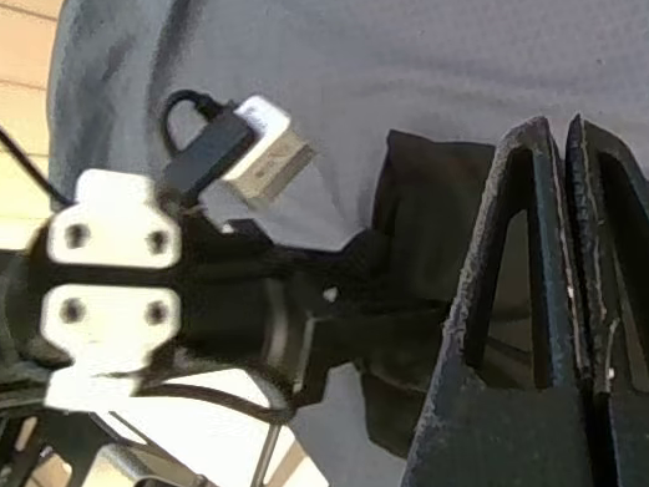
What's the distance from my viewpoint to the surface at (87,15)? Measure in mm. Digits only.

675

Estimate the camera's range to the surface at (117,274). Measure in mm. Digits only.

313

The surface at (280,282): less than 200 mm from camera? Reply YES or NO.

NO

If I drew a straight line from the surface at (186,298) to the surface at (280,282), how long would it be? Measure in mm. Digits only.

42

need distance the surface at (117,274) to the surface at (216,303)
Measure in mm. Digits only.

38

